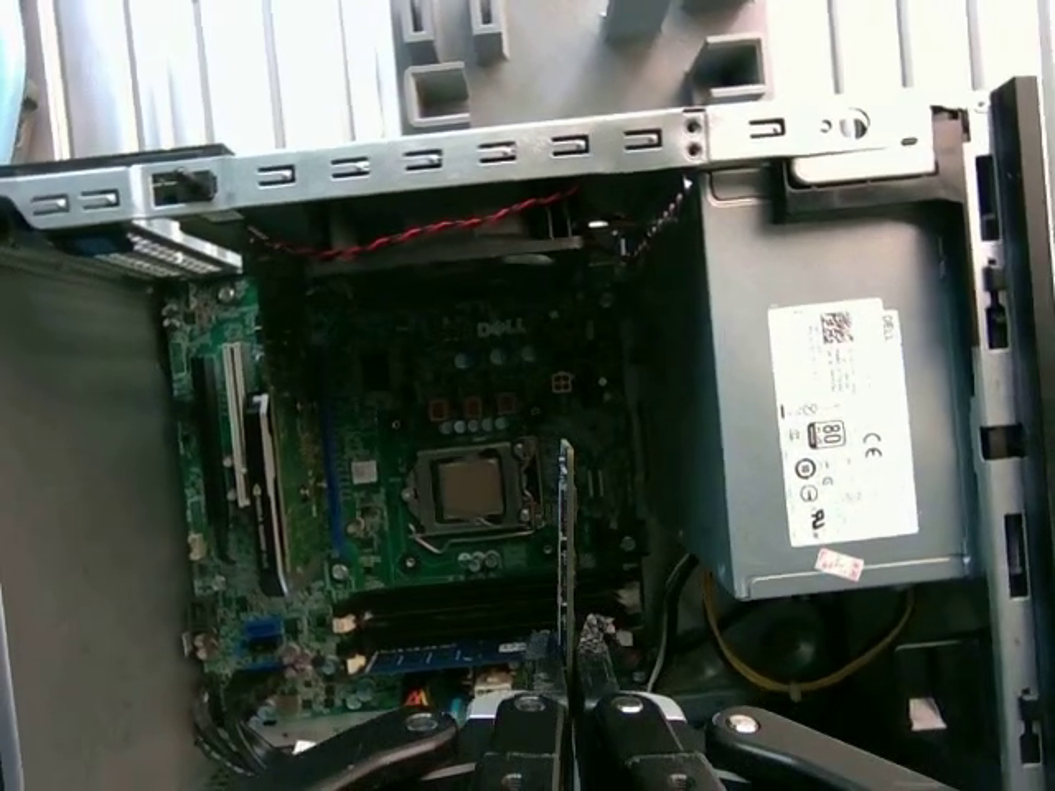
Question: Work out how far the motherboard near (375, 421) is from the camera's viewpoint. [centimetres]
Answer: roughly 35.2 centimetres

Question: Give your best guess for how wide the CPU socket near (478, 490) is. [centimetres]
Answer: roughly 4.8 centimetres

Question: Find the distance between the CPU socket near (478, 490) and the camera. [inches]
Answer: roughly 13.7 inches

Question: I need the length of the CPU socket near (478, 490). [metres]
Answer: roughly 0.069 metres

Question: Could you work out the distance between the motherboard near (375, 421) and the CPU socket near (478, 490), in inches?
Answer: roughly 2.6 inches

